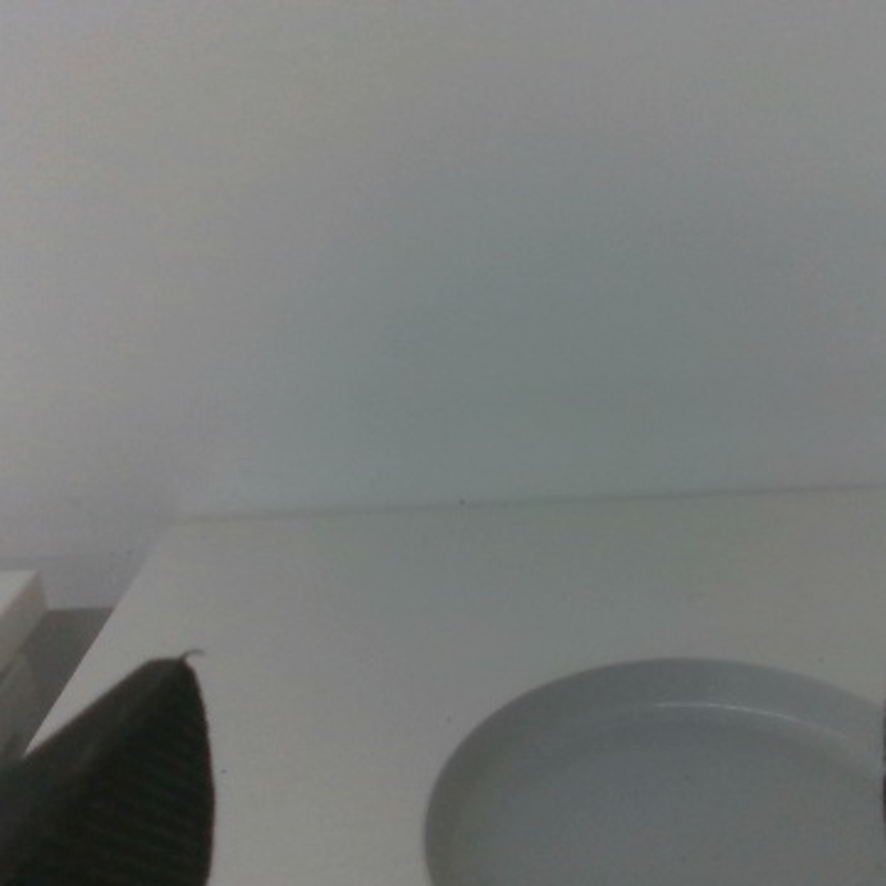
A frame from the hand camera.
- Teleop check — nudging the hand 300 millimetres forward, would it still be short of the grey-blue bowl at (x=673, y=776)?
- No
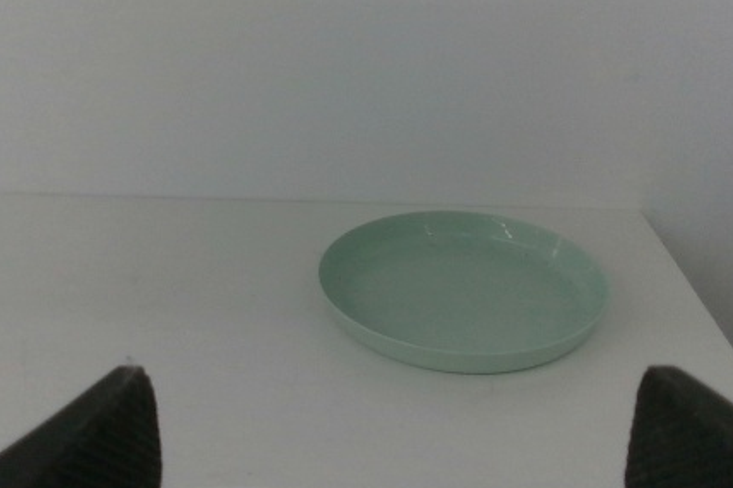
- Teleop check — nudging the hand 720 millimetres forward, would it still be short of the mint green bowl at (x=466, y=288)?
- No
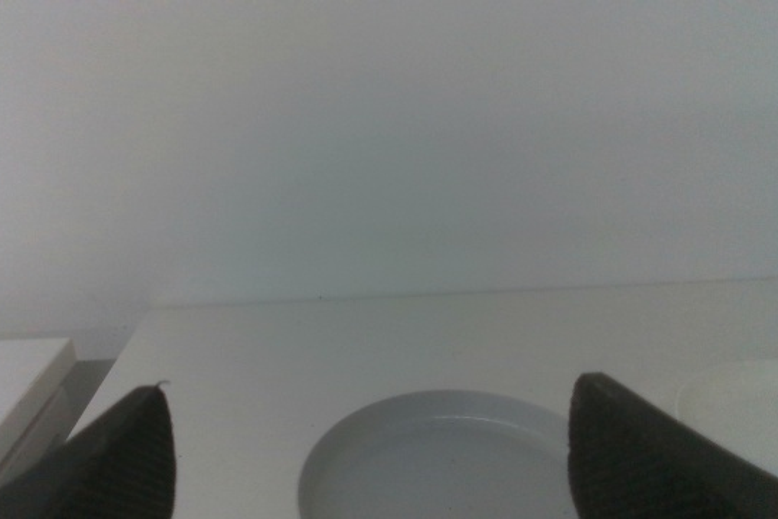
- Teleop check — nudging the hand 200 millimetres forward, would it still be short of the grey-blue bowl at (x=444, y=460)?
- Yes
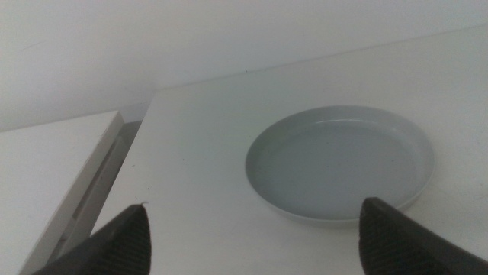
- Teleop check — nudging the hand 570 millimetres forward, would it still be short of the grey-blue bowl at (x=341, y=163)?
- No
